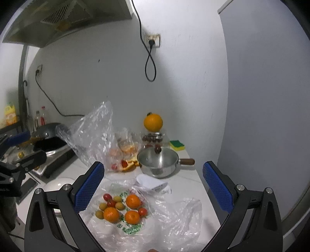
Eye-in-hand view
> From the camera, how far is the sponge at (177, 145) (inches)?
about 26.0 inches
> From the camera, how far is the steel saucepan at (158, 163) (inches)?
about 19.4 inches
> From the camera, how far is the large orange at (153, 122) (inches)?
about 22.4 inches
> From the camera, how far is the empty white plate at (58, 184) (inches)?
about 12.0 inches
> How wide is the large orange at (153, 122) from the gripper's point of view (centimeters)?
about 9.8 centimeters
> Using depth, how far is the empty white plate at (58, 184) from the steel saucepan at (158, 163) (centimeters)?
about 42.9 centimeters
